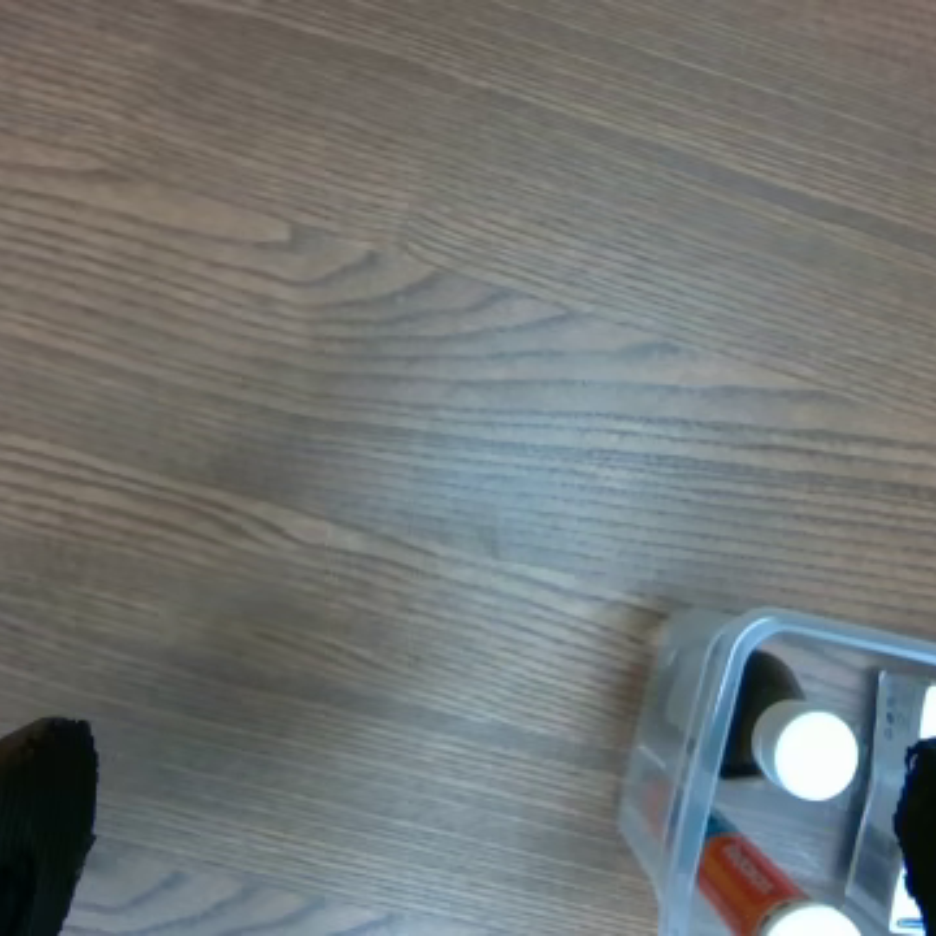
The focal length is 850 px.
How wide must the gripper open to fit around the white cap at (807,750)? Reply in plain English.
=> The real width of the white cap at (807,750) is roughly 3.4 cm.
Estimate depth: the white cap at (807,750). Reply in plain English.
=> Along the camera's viewing axis, the white cap at (807,750) is 28.0 cm out.
